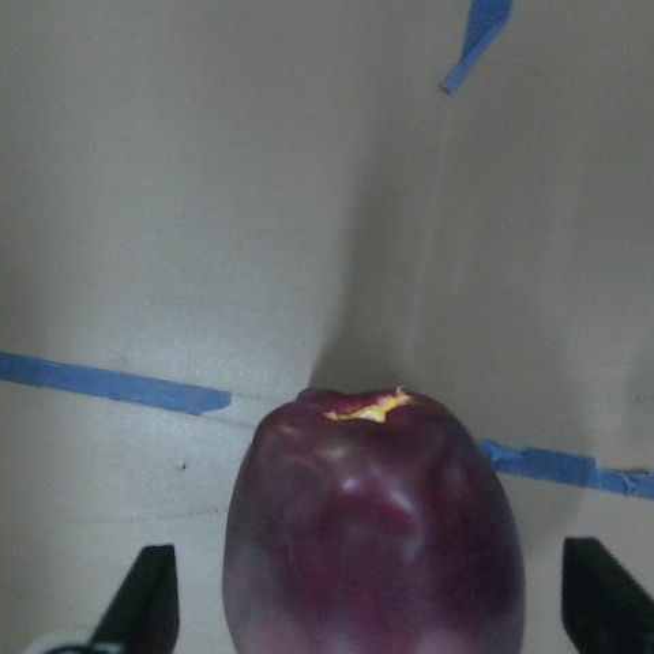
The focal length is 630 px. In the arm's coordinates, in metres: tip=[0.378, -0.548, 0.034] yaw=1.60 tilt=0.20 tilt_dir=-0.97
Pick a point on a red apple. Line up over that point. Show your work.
Red apple: pixel (372, 544)
Where the gripper would land: (365, 555)
Offset right in the image ≈ 0.003 m
Offset up in the image ≈ 0.015 m
Image right, in the arm's axes = (cos(yaw), sin(yaw)) = (cos(1.60), sin(1.60)) = (-0.029, 1.000)
Image up, in the arm's axes = (-sin(yaw), cos(yaw)) = (-1.000, -0.029)
Move = offset right × image right + offset up × image up = 0.003 × (-0.029, 1.000) + 0.015 × (-1.000, -0.029) = (-0.015, 0.003) m
Target = tip + move = (0.378, -0.548) + (-0.015, 0.003) = (0.363, -0.545) m
Distance to move = √((-0.015)² + 0.003²) = 0.015 m
Lined up to begin with (within 0.02 m)? 0.015 < 0.02, so yes
